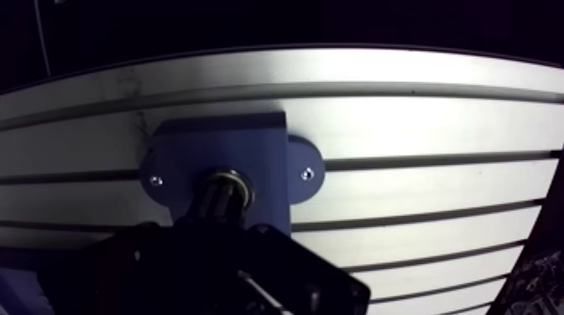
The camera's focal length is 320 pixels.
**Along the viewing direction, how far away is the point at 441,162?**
Approx. 8.1 in

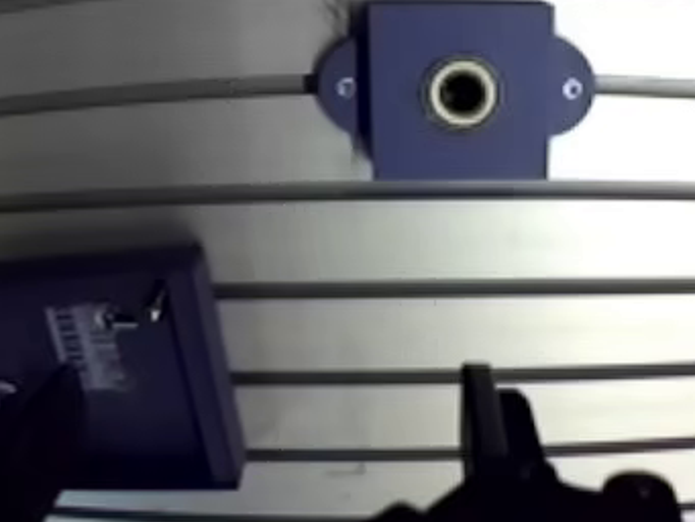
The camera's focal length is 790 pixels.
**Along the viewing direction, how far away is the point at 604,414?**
Approx. 15.7 in

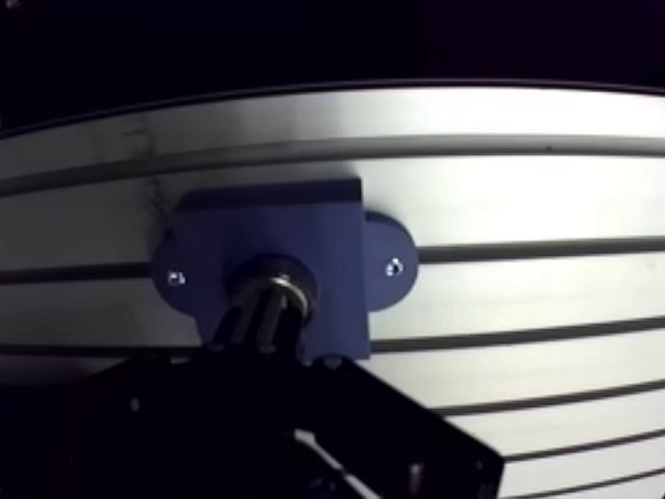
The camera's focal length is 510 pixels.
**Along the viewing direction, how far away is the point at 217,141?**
Approx. 7.9 in

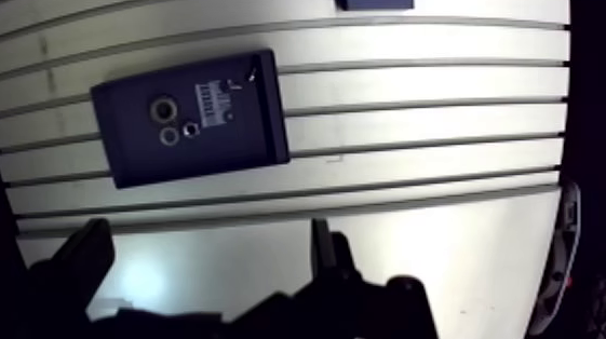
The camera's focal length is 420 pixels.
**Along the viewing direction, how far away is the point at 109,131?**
Approx. 17.4 in

